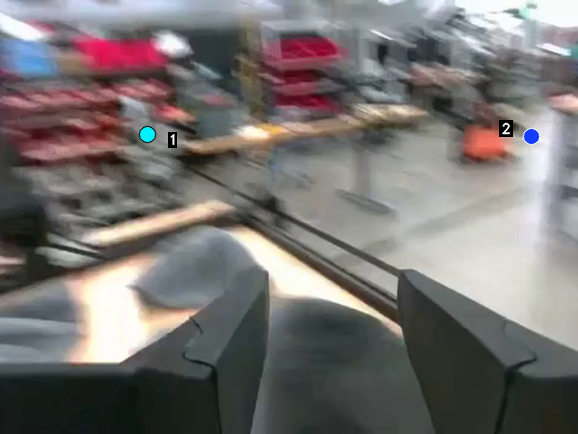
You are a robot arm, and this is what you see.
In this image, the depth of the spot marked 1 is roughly 211 centimetres.
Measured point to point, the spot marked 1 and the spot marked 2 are 444 centimetres apart.
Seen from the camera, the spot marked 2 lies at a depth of 457 centimetres.
